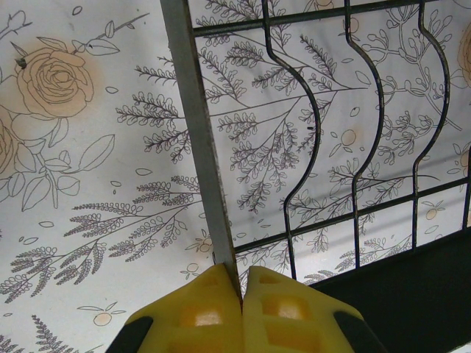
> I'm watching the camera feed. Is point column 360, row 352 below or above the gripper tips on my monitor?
In the picture, point column 360, row 352 is below the gripper tips.
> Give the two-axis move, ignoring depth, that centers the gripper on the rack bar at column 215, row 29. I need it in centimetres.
You'd go 1.2 centimeters to the left and 7.5 centimeters up.
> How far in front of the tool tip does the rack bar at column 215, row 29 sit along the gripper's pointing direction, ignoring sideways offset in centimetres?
6.7 centimeters more.
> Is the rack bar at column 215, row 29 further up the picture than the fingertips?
Yes.
